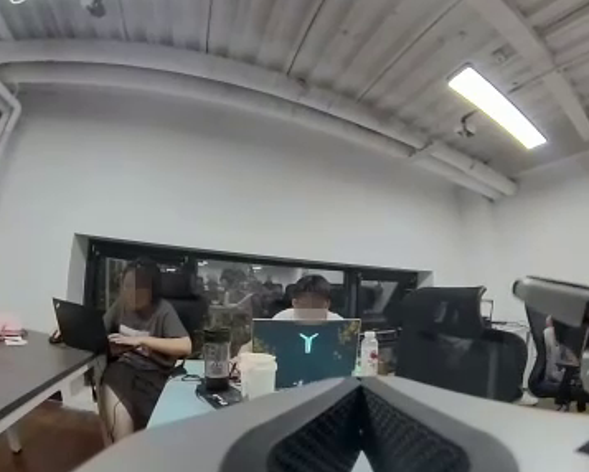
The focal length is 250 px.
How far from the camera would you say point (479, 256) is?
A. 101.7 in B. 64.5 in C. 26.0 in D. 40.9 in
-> A. 101.7 in
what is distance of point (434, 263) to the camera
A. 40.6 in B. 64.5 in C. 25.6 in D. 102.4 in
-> D. 102.4 in
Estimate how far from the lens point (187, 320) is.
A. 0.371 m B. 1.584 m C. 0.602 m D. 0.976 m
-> B. 1.584 m
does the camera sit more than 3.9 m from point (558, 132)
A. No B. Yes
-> A. No
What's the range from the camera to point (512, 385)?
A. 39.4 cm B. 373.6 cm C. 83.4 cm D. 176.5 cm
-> A. 39.4 cm
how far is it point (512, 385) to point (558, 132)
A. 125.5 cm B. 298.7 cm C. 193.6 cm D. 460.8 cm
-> B. 298.7 cm
